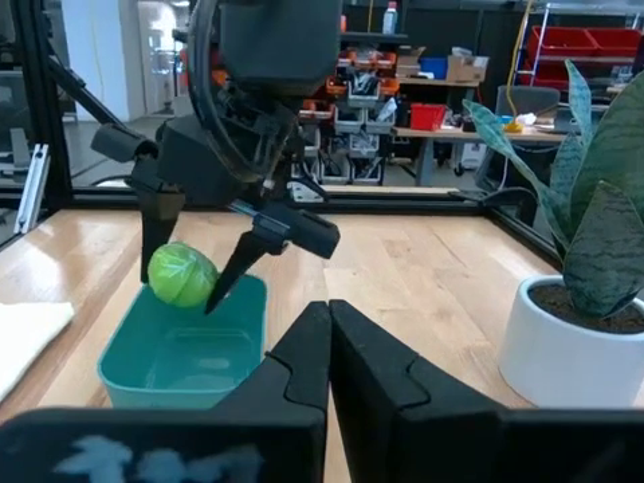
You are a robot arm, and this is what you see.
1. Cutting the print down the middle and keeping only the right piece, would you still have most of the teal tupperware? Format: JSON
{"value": "no"}
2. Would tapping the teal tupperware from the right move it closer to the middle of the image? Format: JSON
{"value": "no"}
